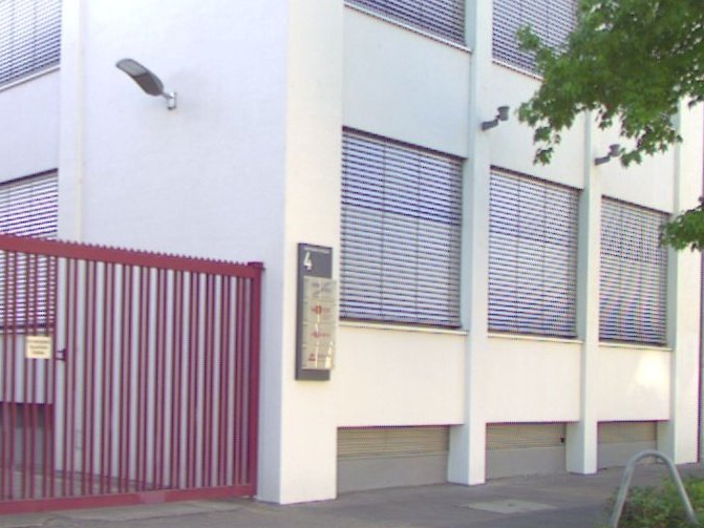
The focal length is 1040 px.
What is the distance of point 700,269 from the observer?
20.3 meters

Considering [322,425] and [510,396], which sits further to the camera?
[510,396]

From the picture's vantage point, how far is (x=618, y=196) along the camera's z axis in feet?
60.0

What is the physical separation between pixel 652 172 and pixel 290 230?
912cm

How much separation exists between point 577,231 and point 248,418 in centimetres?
718

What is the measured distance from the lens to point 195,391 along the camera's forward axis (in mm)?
12701

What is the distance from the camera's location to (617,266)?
1779 centimetres

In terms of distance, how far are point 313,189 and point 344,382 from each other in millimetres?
2255

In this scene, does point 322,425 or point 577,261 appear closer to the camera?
point 322,425

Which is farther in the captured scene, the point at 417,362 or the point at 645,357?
the point at 645,357

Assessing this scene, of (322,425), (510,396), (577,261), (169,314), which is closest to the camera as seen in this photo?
(322,425)

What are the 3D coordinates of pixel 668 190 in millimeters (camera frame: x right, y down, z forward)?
(5293, -1131, 19535)

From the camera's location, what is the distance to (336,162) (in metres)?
12.6

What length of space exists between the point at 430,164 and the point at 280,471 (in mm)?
4735

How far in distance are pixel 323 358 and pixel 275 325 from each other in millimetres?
692

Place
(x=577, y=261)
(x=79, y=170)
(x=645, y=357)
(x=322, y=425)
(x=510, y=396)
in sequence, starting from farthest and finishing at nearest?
(x=645, y=357) > (x=577, y=261) > (x=510, y=396) > (x=79, y=170) > (x=322, y=425)

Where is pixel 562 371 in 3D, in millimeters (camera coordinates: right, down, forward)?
(3101, 1588, 16542)

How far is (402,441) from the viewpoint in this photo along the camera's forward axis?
547 inches

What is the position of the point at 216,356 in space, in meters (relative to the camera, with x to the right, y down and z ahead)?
(-1.48, 0.97, 11.43)

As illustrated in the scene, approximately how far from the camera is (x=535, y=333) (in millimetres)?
16010

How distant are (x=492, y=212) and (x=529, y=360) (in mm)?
2252

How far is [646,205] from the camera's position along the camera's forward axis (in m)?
19.1

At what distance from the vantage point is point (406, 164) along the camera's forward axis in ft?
45.8
